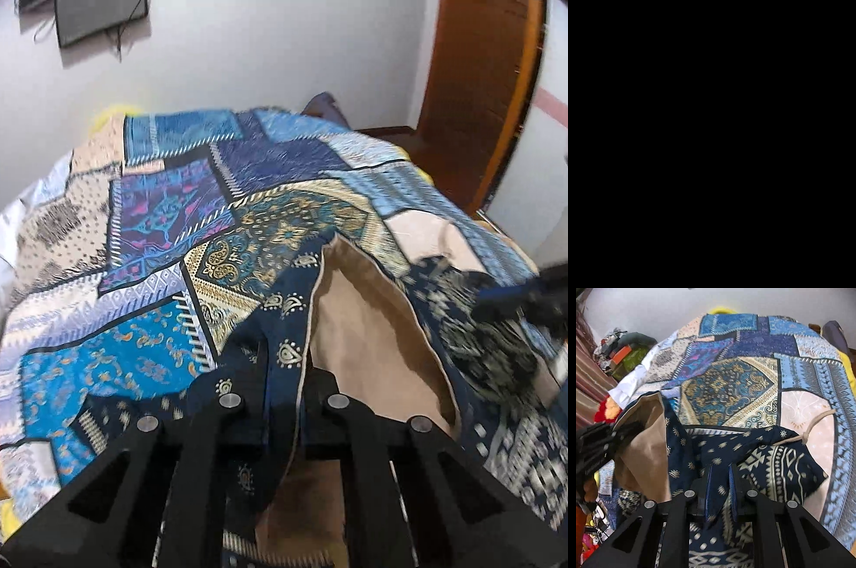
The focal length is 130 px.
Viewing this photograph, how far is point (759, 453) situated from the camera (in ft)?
0.54

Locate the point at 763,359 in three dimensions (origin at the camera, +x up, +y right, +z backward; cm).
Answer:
(15.1, 10.2, -25.0)

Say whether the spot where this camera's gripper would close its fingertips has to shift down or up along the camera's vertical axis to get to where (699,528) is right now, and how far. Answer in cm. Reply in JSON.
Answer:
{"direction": "down", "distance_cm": 10.7}

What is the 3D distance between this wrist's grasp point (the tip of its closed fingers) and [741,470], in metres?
0.05

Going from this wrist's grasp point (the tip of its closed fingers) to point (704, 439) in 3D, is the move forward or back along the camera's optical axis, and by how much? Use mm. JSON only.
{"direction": "forward", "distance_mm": 83}

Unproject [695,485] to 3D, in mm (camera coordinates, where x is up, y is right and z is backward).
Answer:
(-40, -15, -85)

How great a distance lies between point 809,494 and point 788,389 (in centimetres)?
17.2

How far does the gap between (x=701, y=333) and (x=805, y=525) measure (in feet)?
2.16

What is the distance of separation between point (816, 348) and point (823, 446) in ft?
0.94

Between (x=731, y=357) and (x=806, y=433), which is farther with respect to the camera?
(x=731, y=357)

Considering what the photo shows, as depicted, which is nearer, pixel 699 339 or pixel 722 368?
pixel 722 368

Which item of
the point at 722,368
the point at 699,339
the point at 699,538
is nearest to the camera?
the point at 699,538

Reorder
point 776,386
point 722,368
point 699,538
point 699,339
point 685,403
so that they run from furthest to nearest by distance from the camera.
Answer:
point 699,339 > point 685,403 > point 722,368 > point 776,386 > point 699,538

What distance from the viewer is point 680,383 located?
0.36m

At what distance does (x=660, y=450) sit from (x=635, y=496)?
0.882ft

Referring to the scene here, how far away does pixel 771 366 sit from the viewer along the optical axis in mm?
233

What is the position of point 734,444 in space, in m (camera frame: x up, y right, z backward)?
(-0.023, 0.025, -0.176)

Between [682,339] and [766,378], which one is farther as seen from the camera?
[682,339]

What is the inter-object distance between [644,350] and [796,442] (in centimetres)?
184.2

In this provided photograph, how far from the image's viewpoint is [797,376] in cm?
21.1

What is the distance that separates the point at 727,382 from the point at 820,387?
7.61 inches

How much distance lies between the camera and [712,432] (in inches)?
9.37

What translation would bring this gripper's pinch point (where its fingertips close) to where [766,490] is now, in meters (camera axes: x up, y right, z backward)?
(-0.033, 0.055, -0.010)

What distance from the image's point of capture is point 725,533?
0.14 meters

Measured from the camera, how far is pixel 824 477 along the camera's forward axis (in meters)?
0.12

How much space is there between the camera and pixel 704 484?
8.4 cm

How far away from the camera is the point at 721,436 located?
0.657 feet
